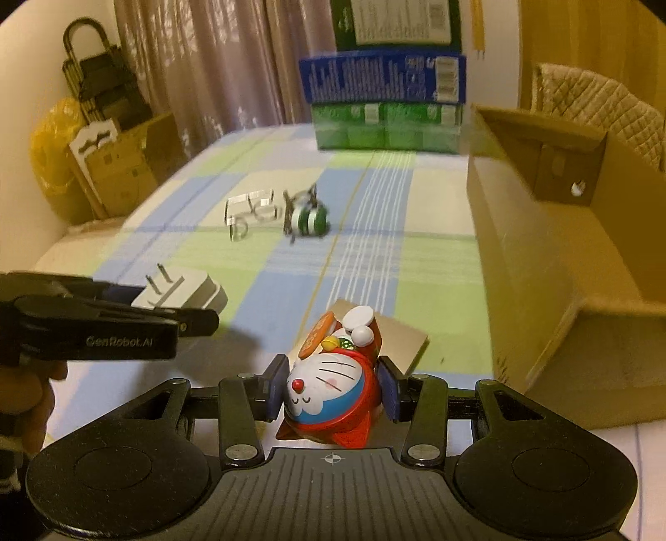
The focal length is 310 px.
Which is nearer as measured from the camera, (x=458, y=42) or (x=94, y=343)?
(x=94, y=343)

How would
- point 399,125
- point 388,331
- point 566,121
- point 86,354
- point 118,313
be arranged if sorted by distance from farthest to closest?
point 399,125 > point 566,121 > point 388,331 > point 118,313 > point 86,354

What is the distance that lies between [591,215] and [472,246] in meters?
0.229

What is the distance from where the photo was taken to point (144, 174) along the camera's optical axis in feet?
3.372

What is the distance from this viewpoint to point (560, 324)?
0.103 metres

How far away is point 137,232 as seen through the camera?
45.0cm

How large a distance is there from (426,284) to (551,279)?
17.2 centimetres

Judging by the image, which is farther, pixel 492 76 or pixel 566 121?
pixel 492 76

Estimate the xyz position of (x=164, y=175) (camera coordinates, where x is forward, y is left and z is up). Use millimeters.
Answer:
(1109, 697, 470)

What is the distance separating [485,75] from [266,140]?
75.4 cm

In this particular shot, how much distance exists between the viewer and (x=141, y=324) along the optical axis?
0.402 feet

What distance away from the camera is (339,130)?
1.689 ft

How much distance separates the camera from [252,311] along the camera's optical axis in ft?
0.953

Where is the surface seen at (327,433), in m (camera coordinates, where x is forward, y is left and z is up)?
(0.106, 0.002, -0.053)

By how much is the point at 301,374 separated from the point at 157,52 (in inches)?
80.84

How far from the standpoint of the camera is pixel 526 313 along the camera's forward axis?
0.484 feet

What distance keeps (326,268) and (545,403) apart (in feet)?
0.786

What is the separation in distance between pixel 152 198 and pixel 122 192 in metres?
0.813

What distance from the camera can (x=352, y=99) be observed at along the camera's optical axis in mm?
465

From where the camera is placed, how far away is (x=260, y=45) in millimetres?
1180

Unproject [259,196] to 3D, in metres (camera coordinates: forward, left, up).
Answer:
(0.459, 0.111, 0.141)

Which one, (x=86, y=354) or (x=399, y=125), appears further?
(x=399, y=125)

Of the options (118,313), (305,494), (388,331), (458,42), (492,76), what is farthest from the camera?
(492,76)
